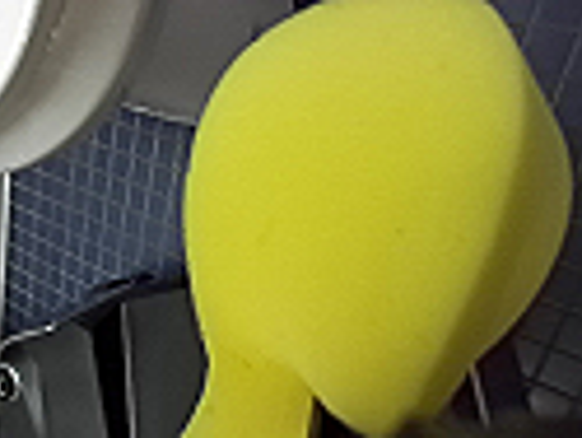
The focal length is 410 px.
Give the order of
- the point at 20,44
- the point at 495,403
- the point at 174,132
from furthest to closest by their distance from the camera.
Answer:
the point at 174,132
the point at 495,403
the point at 20,44

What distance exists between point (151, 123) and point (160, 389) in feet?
1.568

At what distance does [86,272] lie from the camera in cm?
89.5

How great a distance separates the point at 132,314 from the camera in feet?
1.713

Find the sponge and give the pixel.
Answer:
(374, 221)

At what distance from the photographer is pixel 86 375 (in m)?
0.498

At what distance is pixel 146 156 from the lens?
0.771 m

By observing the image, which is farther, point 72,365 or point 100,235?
point 100,235

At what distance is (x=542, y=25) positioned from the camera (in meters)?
0.490

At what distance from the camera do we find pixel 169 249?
0.782 metres

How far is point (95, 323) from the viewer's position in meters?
0.499

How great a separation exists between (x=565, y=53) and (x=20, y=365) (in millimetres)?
800

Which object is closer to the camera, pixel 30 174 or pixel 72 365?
pixel 72 365

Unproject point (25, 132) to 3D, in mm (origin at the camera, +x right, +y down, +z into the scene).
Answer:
(-170, -55, 258)

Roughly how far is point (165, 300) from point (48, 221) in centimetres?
58.9

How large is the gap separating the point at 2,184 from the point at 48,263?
0.214 metres

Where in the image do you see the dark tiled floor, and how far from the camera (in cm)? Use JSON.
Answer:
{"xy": [95, 221], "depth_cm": 85.7}

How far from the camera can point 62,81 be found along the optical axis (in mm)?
246

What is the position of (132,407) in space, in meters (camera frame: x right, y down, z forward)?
(-0.200, 0.239, 0.508)
